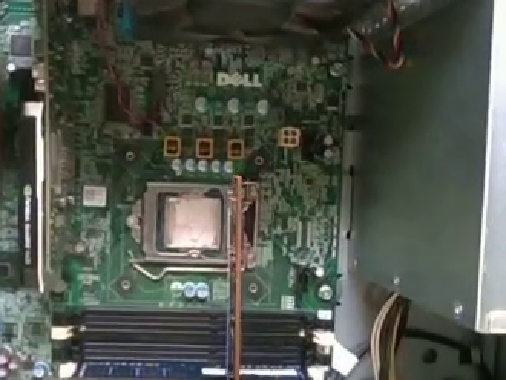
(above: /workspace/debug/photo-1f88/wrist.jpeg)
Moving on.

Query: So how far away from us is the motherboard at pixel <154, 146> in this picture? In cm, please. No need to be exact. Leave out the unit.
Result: 35
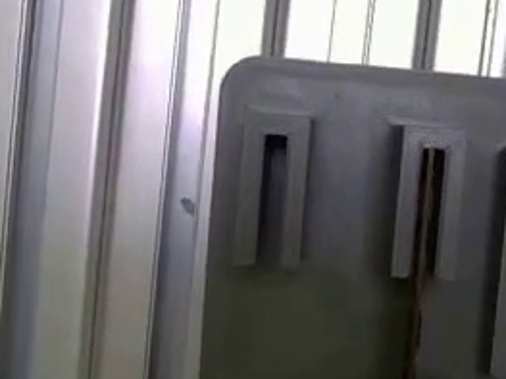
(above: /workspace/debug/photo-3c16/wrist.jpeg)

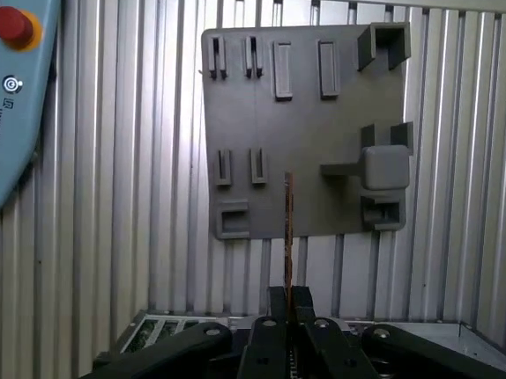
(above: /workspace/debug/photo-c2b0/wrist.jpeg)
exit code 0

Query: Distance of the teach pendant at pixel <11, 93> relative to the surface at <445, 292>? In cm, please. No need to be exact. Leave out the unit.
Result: 48
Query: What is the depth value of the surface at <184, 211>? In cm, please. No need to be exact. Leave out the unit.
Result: 36
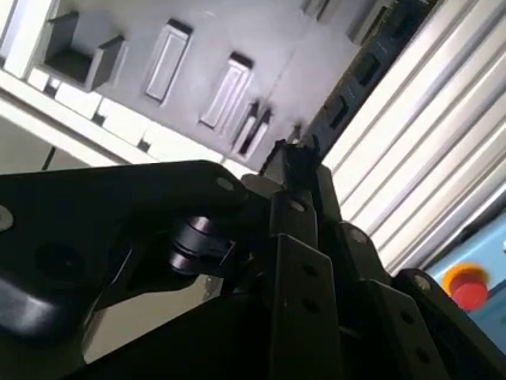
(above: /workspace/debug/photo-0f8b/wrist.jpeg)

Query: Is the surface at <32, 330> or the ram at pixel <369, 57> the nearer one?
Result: surface at <32, 330>
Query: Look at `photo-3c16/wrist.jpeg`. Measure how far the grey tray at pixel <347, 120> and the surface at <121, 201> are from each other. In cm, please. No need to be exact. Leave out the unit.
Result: 6
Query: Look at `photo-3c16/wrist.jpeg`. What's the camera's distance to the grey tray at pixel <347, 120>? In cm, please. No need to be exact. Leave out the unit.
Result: 19
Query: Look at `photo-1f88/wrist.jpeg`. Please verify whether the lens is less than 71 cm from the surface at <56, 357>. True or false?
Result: true
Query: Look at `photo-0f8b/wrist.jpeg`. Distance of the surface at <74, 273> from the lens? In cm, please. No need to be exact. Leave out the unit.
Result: 7
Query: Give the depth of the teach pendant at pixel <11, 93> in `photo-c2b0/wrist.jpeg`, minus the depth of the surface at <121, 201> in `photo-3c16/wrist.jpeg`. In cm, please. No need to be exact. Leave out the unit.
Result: 11
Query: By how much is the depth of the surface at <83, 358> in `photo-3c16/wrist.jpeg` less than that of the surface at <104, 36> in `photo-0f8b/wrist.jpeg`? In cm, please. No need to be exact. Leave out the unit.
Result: 13
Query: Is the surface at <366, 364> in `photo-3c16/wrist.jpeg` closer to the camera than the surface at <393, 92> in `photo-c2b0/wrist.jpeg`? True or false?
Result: true
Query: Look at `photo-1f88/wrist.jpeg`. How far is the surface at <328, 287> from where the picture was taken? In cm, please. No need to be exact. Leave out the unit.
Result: 37
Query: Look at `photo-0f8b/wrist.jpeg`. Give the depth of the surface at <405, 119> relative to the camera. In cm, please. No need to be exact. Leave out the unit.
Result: 35
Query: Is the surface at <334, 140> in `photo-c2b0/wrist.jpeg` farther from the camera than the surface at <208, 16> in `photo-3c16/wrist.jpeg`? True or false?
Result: true
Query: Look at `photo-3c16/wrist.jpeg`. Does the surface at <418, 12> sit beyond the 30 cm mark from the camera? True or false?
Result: false
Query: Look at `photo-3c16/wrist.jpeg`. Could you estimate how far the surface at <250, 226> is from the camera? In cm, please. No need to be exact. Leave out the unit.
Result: 19
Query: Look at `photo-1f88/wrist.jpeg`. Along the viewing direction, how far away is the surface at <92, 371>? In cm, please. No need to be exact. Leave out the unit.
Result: 33
